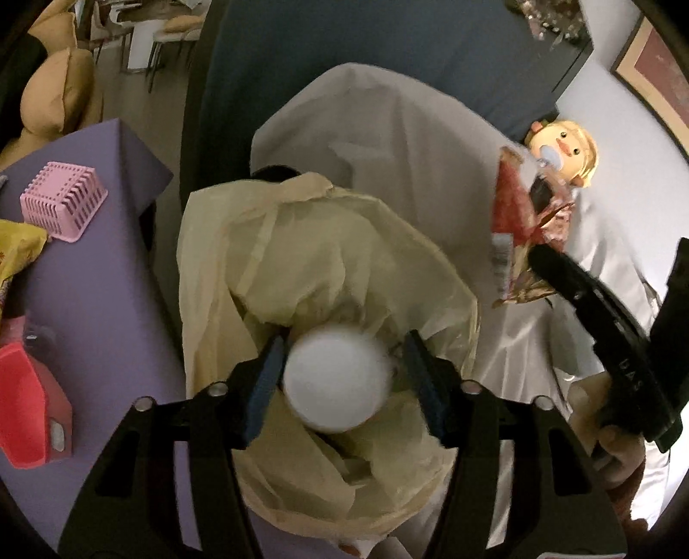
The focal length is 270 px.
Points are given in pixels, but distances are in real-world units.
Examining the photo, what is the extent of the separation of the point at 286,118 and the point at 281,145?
0.044 m

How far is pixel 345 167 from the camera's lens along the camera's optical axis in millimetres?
282

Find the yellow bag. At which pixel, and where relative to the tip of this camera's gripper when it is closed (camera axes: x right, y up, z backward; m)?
(310,267), offset (-0.023, 0.041, -0.066)

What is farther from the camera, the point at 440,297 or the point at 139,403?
the point at 440,297

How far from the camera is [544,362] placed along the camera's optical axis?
376mm

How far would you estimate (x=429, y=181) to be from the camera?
0.213 m

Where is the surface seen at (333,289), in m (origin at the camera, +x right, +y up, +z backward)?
(-0.006, -0.011, -0.197)

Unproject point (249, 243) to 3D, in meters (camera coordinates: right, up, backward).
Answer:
(-0.064, 0.022, -0.175)

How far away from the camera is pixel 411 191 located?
0.229m

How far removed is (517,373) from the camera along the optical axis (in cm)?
33.3

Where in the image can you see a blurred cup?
(338, 381)

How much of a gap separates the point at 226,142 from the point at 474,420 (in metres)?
0.391

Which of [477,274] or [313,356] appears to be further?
[477,274]

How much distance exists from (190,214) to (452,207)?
202 millimetres

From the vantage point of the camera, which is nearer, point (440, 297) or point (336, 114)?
point (440, 297)

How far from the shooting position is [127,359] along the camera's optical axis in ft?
0.349

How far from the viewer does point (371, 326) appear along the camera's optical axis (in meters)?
0.208

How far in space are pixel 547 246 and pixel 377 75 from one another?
25.6cm

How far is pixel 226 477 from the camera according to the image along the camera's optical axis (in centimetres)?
4.3
